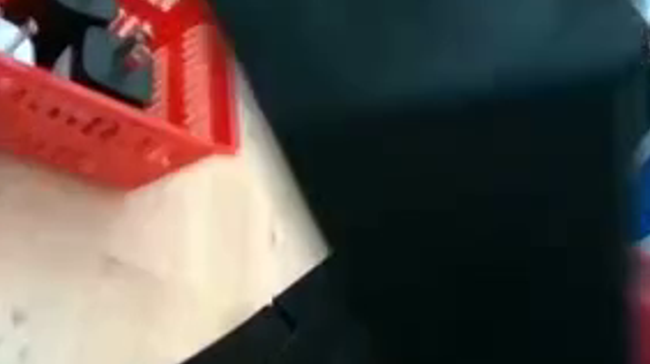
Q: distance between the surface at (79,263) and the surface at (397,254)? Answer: 28.1 cm
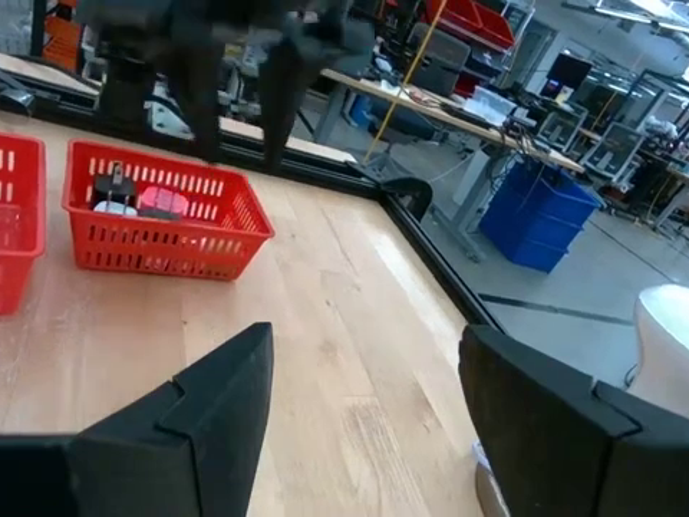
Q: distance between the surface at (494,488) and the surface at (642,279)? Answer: 444.5 cm
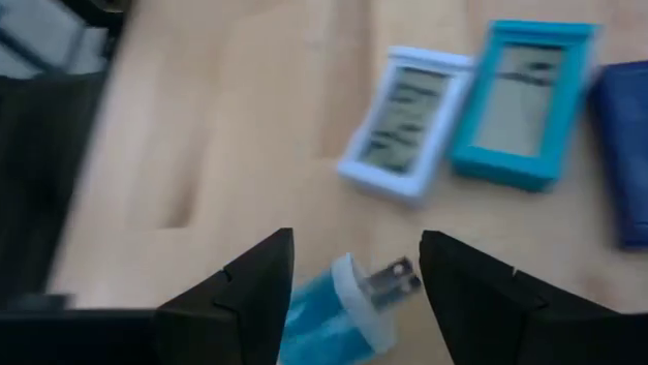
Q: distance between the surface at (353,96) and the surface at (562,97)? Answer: 8.3 cm
